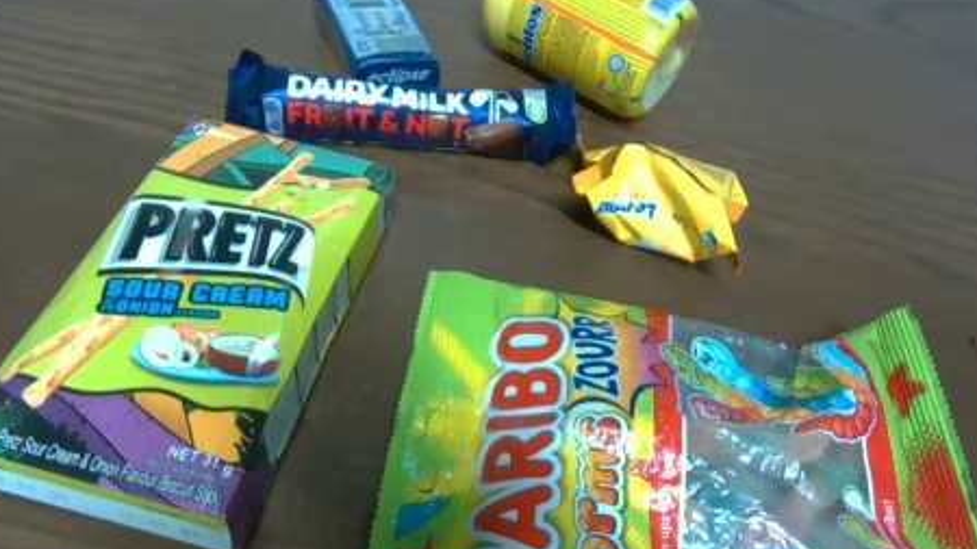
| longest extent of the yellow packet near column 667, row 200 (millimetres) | 64 |
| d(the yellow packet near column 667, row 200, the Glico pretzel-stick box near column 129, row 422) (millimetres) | 208 |
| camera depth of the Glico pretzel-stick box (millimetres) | 185 |
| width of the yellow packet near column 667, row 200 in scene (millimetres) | 37 |
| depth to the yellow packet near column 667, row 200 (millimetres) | 276 |
